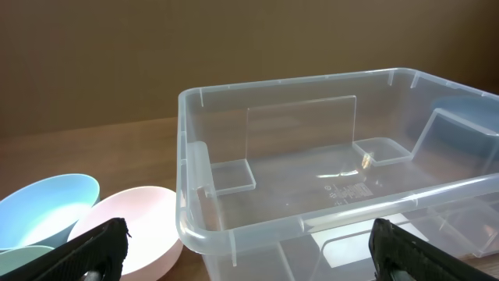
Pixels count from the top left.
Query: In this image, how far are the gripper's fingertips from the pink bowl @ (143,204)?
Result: Approx. 0.257 metres.
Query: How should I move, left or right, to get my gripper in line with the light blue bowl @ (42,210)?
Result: Left.
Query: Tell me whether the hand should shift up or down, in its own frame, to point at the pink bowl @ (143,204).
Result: Down.
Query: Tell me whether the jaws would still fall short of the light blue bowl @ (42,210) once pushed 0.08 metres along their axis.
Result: Yes.
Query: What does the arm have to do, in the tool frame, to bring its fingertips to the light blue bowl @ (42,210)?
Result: 0.276 metres left; 0.156 metres down; 0.186 metres forward.
